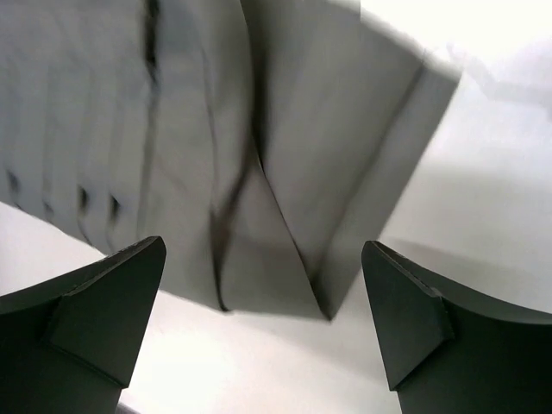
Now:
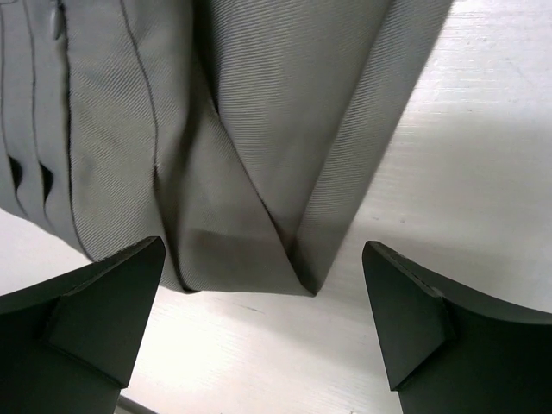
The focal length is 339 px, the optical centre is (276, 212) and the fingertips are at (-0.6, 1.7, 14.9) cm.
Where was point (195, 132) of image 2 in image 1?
[244, 182]
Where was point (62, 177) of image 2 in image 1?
[134, 211]
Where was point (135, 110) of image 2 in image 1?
[201, 163]
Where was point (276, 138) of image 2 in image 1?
[308, 190]
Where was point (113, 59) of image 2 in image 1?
[190, 124]
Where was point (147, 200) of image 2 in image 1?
[202, 233]
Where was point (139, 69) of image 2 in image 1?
[209, 132]
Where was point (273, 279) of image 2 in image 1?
[297, 304]
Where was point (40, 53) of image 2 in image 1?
[127, 112]
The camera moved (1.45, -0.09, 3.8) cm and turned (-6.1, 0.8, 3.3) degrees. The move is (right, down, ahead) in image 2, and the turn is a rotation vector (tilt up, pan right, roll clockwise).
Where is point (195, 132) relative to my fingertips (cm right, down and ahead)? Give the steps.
Match in image 1: (244, 182)
Lens distortion: small
Corrected for the turn = (244, 182) rotated by (6.1, -0.8, -3.3) degrees = (236, 147)
Shift in x = 236 - 195 = 41 px
Pixels from centre = 236 - 276 = -40 px
Depth = (focal length · move right - pixels from centre · move ahead) / shift = (339 · 1.45 - (-40) · 3.8) / 41 = (491.55 - (-152)) / 41 = 643.55 / 41 = 15.7 cm
Right of the camera = (x - centre x) · depth / focal length = (195 - 276) · 15.7 / 339 = -3.8 cm
Down from the camera = (y - centre y) · depth / focal length = (132 - 212) · 15.7 / 339 = -3.7 cm
Offset = (right, down, depth) - fingertips = (-3.8, -3.7, 15.7) - (-0.6, 1.7, 14.9) = (-3.2, -5.4, 0.8) cm
Between the fingers? no
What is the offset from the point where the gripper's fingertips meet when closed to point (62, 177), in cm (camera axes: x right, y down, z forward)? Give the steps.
Match in image 1: (134, 211)
Lens distortion: small
Corrected for the turn = (134, 211) rotated by (6.1, -0.8, -3.3) degrees = (127, 183)
Shift in x = 127 - 62 = 65 px
Pixels from centre = 127 - 276 = -149 px
Depth = (focal length · move right - pixels from centre · move ahead) / shift = (339 · 1.45 - (-149) · 3.8) / 65 = (491.55 - (-566.2)) / 65 = 1057.75 / 65 = 16.3 cm
Right of the camera = (x - centre x) · depth / focal length = (62 - 276) · 16.3 / 339 = -10.3 cm
Down from the camera = (y - centre y) · depth / focal length = (177 - 212) · 16.3 / 339 = -1.7 cm
Offset = (right, down, depth) - fingertips = (-10.3, -1.7, 16.3) - (-0.6, 1.7, 14.9) = (-9.7, -3.4, 1.4) cm
Between the fingers? no
